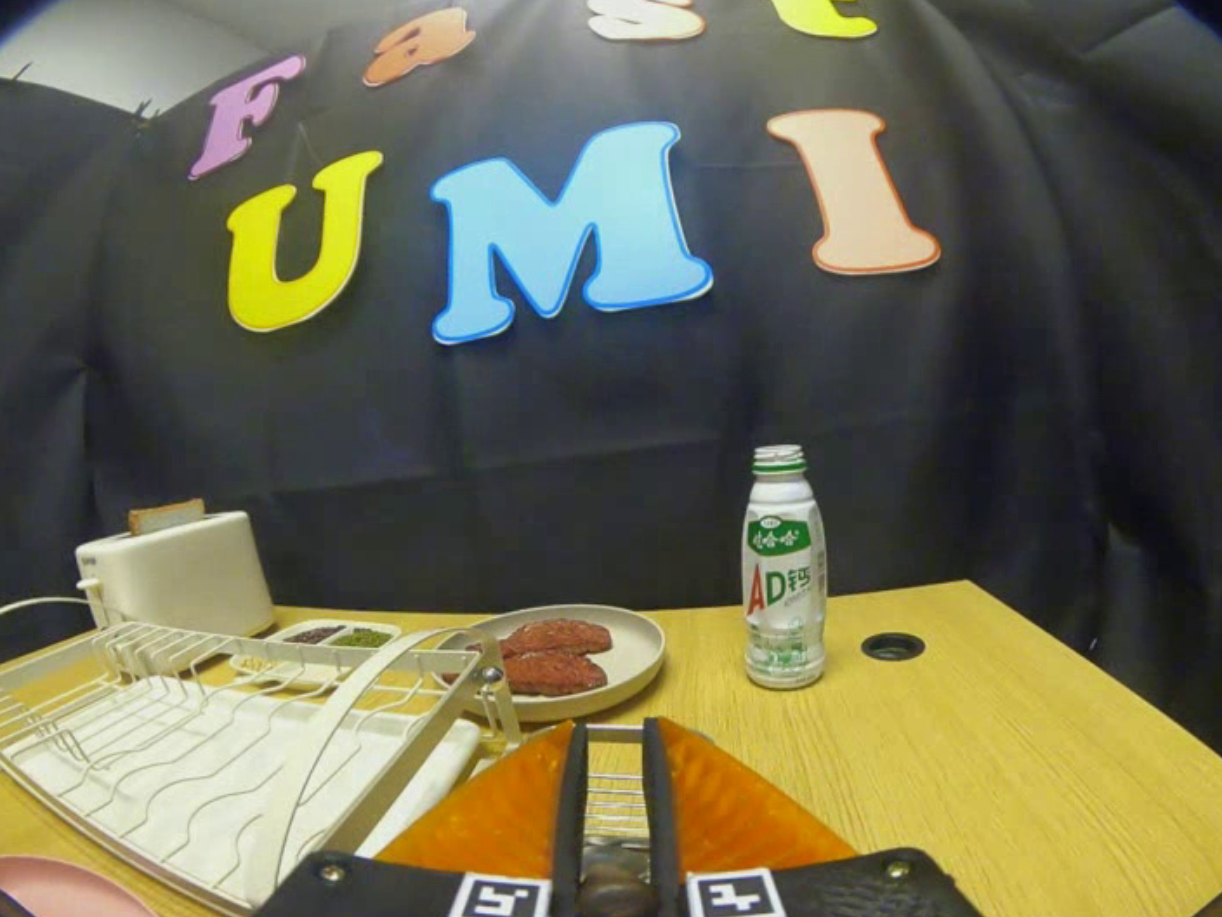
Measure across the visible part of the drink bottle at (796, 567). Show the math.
Physical size ≈ 6.0 cm
Edge pixels: (742, 567), (827, 567)
Apparent size = 827 - 742 = 85 px
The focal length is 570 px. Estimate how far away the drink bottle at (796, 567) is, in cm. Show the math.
Depth = focal length · physical size / apparent size = 570 · 6.0 / 85 = 40.2 cm
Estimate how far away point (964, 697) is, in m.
0.316
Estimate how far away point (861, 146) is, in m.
0.528
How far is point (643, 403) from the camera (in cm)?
62.2
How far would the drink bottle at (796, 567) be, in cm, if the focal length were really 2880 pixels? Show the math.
Depth = focal length · physical size / apparent size = 2880 · 6.0 / 85 = 203.3 cm
